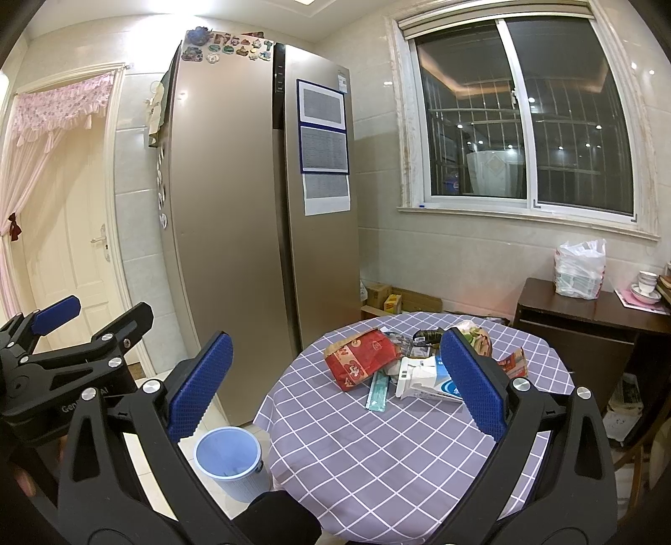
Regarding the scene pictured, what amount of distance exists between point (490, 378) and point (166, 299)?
5.632 feet

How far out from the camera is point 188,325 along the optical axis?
0.958 meters

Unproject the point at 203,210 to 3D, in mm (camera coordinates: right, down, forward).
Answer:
(-458, -166, 798)

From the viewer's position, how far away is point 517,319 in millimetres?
774

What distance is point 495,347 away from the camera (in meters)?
0.457

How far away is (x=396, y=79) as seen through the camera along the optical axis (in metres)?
1.337

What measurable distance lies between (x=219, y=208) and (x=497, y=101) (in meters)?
1.538

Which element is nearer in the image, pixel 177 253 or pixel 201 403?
pixel 201 403

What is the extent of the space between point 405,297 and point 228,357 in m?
1.613

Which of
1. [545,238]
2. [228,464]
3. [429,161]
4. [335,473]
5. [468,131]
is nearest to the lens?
[335,473]

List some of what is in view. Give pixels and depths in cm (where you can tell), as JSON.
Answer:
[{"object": "white plastic bag", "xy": [580, 268]}, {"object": "window", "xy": [520, 122]}, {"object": "pale blue bin", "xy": [228, 459], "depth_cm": 70.8}, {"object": "slim teal wrapper", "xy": [377, 392], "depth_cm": 37.8}, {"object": "red paper bag", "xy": [360, 356], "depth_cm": 40.7}, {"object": "small red packet", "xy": [513, 362], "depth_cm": 36.3}]

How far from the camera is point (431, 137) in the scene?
1.463 metres

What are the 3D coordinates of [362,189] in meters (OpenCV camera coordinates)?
(0.183, -0.486, 1.762)

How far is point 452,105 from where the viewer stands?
1293 millimetres

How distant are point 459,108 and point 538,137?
1.743ft

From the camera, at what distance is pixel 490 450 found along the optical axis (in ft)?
0.734

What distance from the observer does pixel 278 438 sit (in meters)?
0.293

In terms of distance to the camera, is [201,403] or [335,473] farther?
[335,473]
